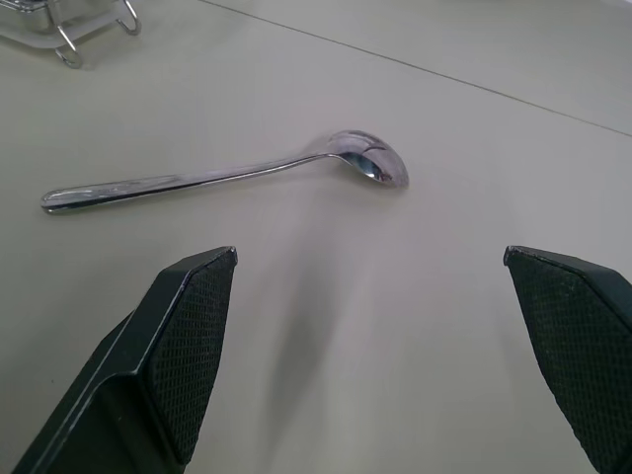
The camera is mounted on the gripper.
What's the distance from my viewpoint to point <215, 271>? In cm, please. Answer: Estimated at 8.8 centimetres.
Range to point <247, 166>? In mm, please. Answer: Around 183 millimetres.
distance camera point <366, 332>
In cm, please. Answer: The camera is 15.1 centimetres from point <366, 332>.
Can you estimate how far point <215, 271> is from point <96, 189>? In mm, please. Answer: Roughly 104 millimetres.
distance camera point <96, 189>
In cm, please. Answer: 16.1 centimetres, roughly.
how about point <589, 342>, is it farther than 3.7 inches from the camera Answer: Nope.
